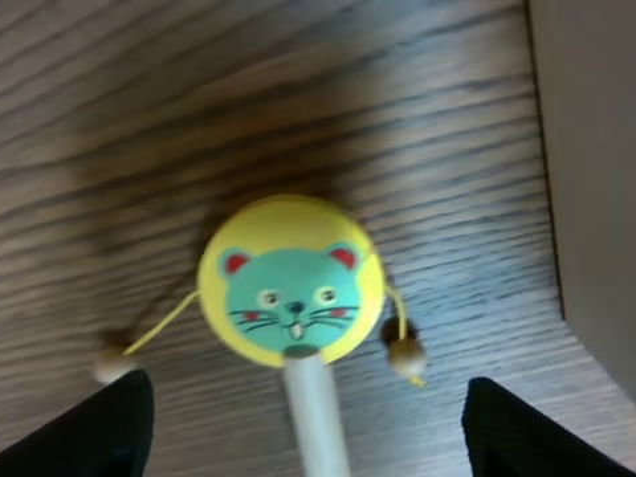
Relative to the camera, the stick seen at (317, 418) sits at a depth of 5.0 inches.
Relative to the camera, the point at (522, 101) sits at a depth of 4.2 inches.
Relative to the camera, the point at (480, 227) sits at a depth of 4.7 inches.
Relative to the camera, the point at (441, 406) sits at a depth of 5.7 inches.
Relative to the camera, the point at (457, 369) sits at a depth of 5.5 inches.
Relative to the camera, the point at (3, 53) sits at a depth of 4.0 inches.
